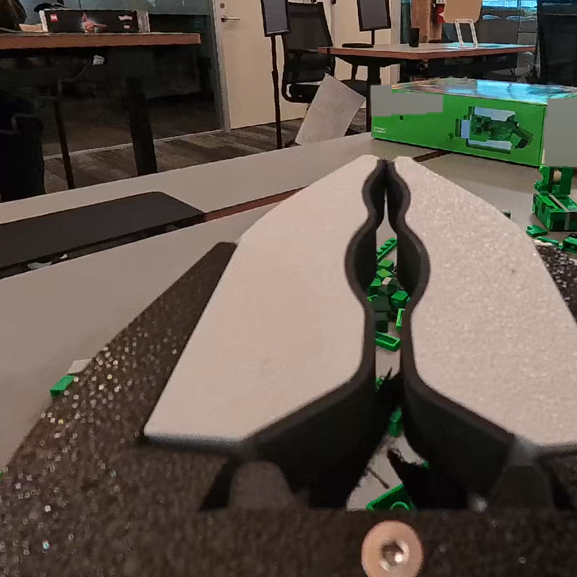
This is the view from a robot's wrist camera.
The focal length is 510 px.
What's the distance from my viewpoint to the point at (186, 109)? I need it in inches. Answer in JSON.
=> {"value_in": 165.2}
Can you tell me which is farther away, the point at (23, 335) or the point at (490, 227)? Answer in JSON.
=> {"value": "point at (23, 335)"}
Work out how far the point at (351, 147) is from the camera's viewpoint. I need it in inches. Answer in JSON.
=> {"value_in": 26.9}
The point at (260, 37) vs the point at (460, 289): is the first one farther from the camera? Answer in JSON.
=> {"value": true}
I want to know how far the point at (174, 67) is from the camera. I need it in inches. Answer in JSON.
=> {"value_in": 158.1}
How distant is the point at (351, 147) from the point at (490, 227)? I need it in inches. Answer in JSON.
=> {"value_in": 24.4}
